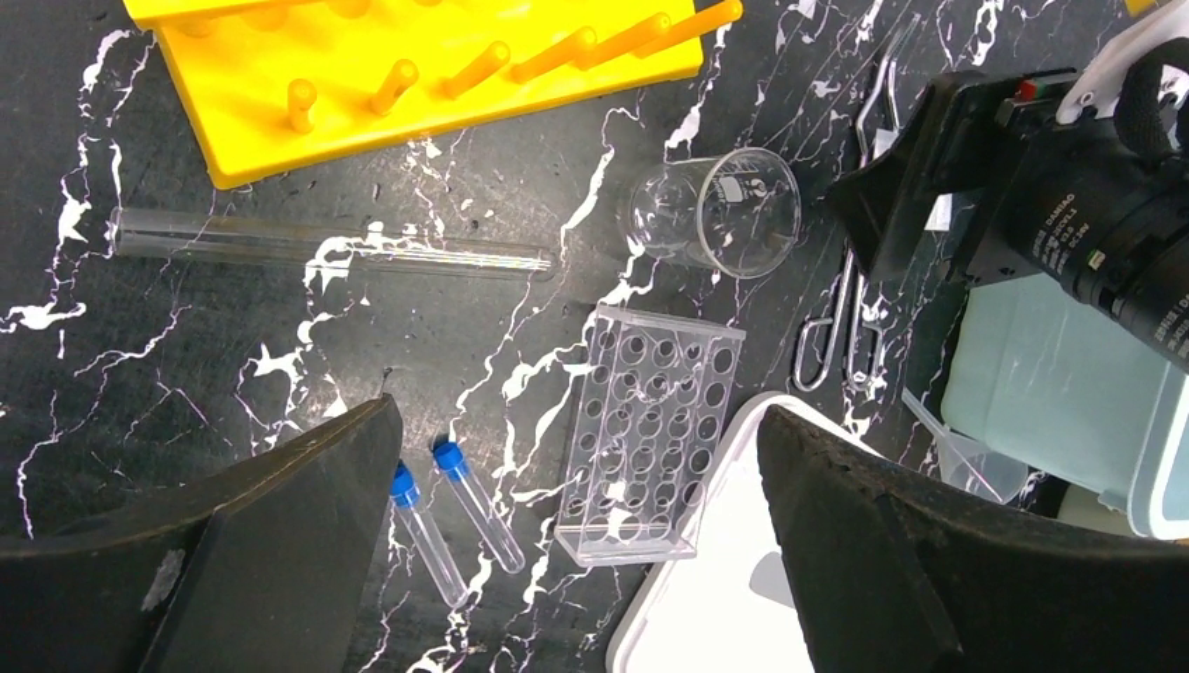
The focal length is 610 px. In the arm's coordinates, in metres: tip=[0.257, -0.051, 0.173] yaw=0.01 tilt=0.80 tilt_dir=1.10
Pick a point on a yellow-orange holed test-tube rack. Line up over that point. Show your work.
Yellow-orange holed test-tube rack: at (361, 56)
Spot straight below the gripper: (435, 324)
Offset right in the image: about -0.029 m
Offset up in the image: about 0.112 m
Image right, in the arm's axes = (cos(yaw), sin(yaw)) = (cos(0.01), sin(0.01)) = (1.000, 0.010)
Image up, in the arm's axes = (-sin(yaw), cos(yaw)) = (-0.010, 1.000)
Move = offset right * image right + offset up * image up = -0.029 * (1.000, 0.010) + 0.112 * (-0.010, 1.000) = (-0.030, 0.112) m
New position = tip + move = (0.257, -0.051) + (-0.030, 0.112) = (0.227, 0.061) m
Length of the move = sqrt((-0.030)^2 + 0.112^2) = 0.116 m
Lined up to begin with (within 0.02 m)? 0.116 >= 0.02, so no
